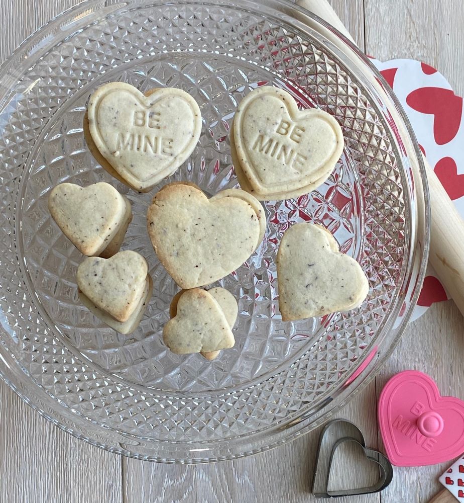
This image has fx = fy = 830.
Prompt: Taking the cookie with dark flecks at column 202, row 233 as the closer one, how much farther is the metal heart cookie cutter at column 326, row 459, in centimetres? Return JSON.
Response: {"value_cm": 9.8}

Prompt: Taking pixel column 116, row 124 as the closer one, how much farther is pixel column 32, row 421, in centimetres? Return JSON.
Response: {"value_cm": 9.1}

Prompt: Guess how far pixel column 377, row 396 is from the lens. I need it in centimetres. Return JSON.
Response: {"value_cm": 58.9}

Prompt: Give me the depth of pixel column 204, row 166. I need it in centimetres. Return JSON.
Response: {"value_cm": 54.0}

